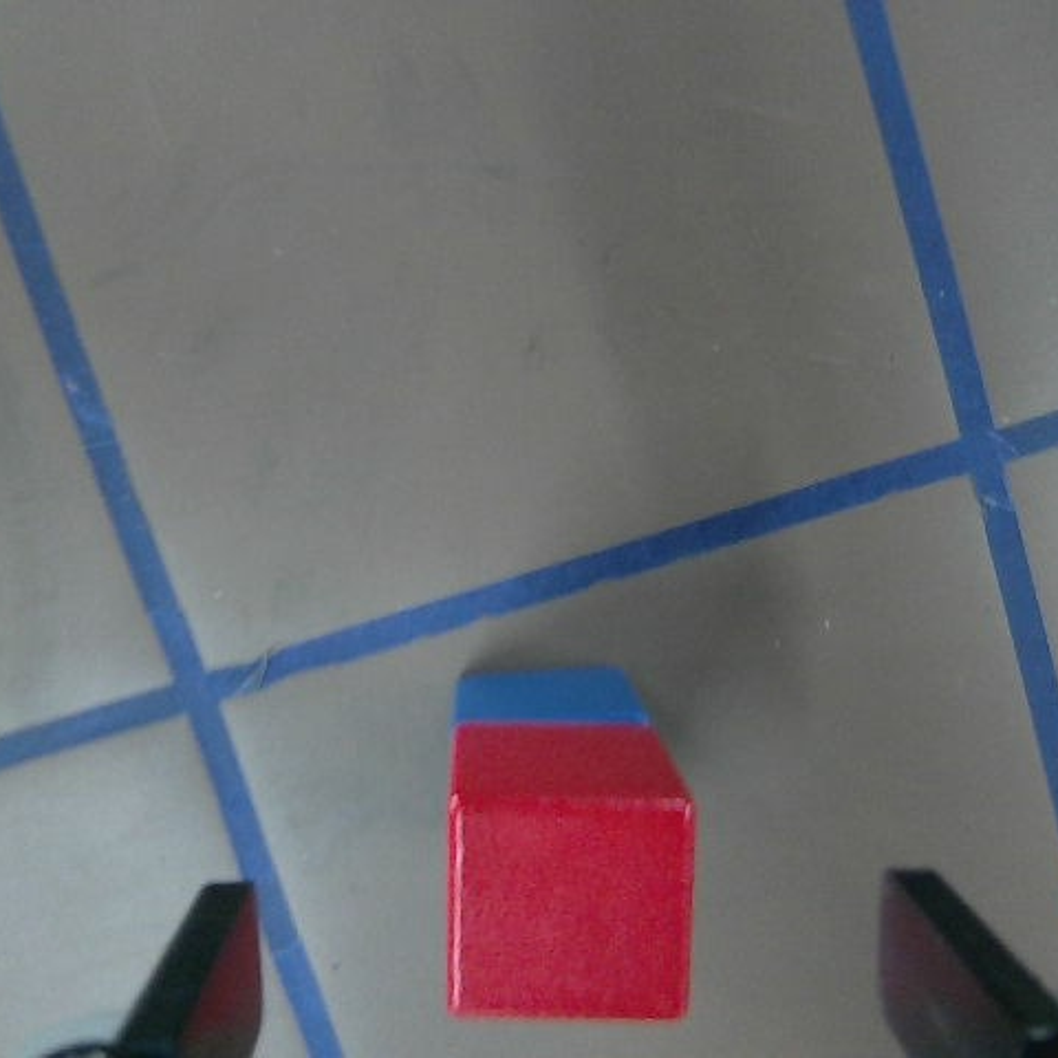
I need the width of the red block. (Unit: mm) No need to be exact. Answer: 47
